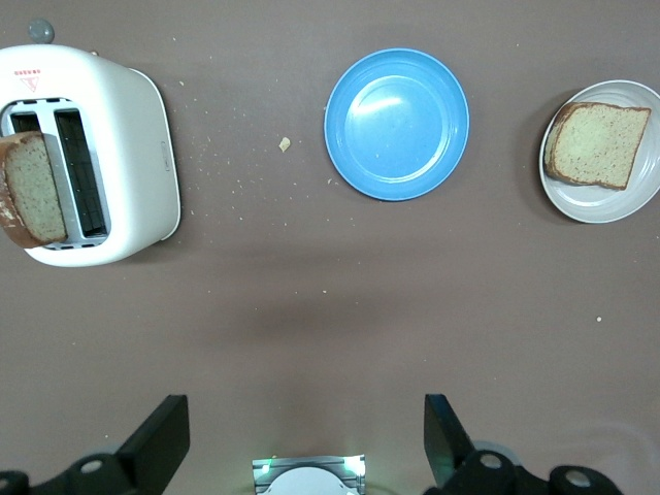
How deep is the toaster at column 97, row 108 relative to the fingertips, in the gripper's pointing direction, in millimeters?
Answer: 244 mm
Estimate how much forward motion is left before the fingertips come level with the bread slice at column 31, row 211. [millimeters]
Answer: 211 mm
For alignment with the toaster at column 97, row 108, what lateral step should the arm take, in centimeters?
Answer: 22 cm to the left
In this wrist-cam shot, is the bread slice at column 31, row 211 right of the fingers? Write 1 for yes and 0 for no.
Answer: 0
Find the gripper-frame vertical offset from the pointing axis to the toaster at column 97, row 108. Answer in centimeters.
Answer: 18 cm up
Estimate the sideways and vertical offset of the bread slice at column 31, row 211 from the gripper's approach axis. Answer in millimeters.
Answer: 271 mm to the left, 81 mm up
